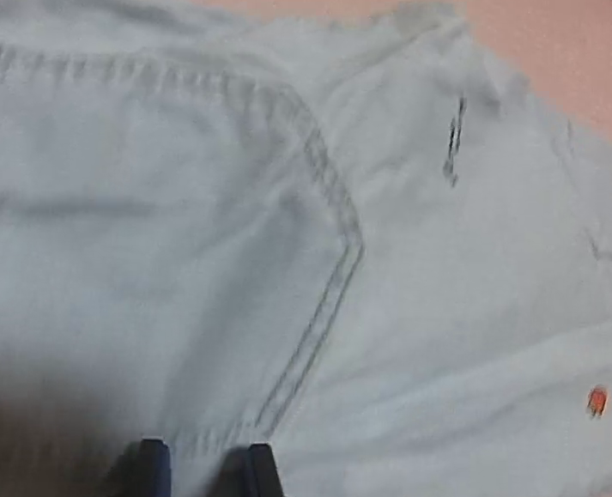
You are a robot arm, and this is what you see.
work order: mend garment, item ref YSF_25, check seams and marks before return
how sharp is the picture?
a bit soft and blurry
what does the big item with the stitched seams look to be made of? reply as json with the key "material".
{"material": "fabric"}
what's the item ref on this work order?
the item ref is YSF_25.
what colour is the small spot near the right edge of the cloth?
it's an orange-red colour.
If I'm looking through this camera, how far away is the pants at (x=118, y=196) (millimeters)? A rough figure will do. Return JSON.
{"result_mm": 130}
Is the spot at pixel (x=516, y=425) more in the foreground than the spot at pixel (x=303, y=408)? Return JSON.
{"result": false}
